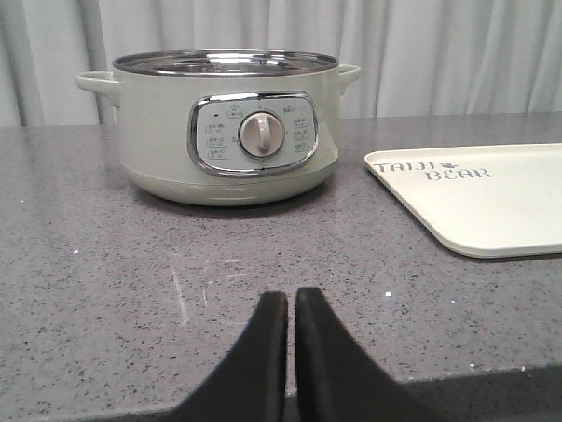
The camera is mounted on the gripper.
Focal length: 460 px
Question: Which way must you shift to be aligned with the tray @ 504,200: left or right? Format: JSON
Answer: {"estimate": "right"}

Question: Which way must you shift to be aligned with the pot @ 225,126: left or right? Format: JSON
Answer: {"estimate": "left"}

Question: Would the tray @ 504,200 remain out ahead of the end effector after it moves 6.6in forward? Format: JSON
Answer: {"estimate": true}

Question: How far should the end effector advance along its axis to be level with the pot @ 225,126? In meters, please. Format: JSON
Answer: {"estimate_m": 0.298}

